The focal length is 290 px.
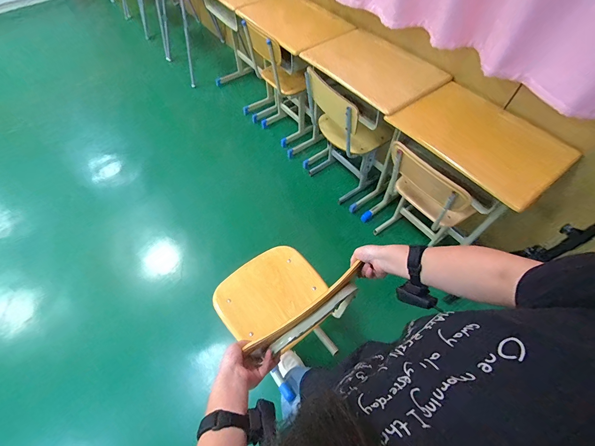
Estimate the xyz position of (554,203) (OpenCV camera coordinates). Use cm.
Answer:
(122.6, -9.1, 138.2)

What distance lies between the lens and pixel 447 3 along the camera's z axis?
1164 millimetres

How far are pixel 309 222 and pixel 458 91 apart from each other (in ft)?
3.836

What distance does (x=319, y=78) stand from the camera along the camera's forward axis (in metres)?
1.352

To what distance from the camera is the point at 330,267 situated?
6.535ft

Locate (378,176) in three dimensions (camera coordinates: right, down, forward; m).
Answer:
(0.505, -0.291, 1.806)

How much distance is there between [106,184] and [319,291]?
2.083m

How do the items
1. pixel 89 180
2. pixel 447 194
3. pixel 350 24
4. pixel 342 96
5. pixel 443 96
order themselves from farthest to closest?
pixel 89 180 → pixel 350 24 → pixel 342 96 → pixel 443 96 → pixel 447 194

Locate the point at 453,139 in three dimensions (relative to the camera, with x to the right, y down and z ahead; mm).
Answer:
(616, -331, 1143)

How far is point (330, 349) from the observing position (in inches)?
50.02

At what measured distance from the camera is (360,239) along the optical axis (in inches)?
73.37

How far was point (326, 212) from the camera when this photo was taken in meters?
2.007

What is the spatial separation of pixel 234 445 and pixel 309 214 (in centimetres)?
171.5

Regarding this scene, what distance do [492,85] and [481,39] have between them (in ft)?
0.645

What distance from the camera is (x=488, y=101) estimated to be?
3.924ft

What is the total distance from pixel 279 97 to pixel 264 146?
411 millimetres

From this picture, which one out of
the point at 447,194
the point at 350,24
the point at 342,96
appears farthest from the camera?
the point at 350,24

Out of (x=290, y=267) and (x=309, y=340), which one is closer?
(x=290, y=267)

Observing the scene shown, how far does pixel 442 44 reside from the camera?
1299mm

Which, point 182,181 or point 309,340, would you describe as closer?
point 309,340

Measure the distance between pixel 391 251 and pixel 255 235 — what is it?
1.588m

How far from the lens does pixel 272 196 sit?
213.2 centimetres

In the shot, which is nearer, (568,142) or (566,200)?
(568,142)
